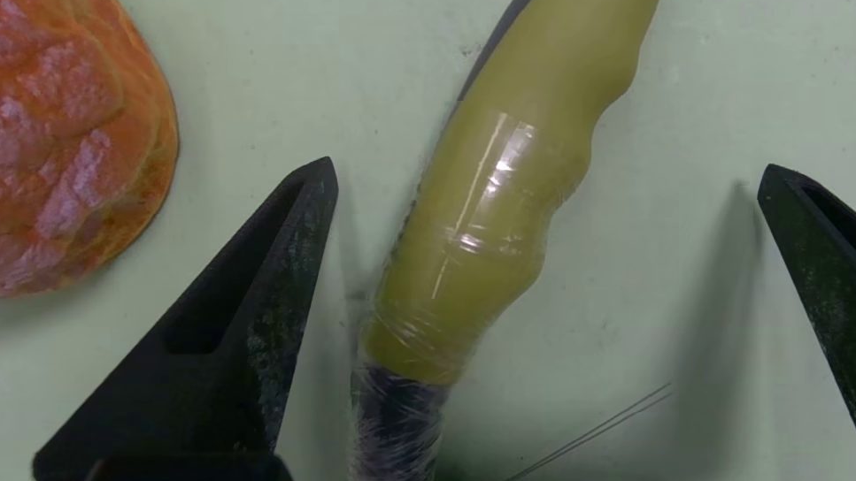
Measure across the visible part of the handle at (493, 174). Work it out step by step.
Actual size ≈ 2.6 cm
Edge pixels: (435, 146), (560, 206)
Apparent size = √((560 − 435)² + (206 − 146)²) = 139 px
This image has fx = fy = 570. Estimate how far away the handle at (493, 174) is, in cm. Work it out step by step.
Depth = focal length × actual size ÷ apparent size = 570 × 2.6 ÷ 139 = 10.7 cm
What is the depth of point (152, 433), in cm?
6.3
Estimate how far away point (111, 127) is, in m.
0.10
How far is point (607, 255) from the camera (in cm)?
13.3
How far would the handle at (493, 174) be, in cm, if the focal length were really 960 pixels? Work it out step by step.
Depth = focal length × actual size ÷ apparent size = 960 × 2.6 ÷ 139 = 18.0 cm
